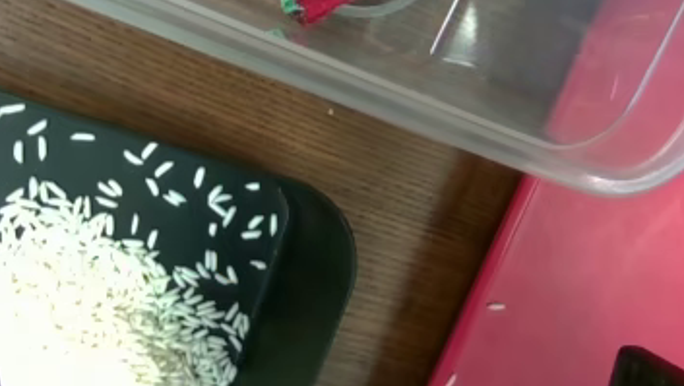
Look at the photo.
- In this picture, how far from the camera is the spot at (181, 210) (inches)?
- Its depth is about 7.5 inches.
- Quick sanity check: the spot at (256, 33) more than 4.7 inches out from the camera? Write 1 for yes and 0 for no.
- 0
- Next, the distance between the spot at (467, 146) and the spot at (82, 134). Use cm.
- Close to 12.2 centimeters.
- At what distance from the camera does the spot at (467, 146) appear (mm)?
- It's about 99 millimeters away.
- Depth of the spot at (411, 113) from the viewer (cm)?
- Estimated at 9.5 centimeters.
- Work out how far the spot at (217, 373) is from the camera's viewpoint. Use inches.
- 8.2 inches from the camera.
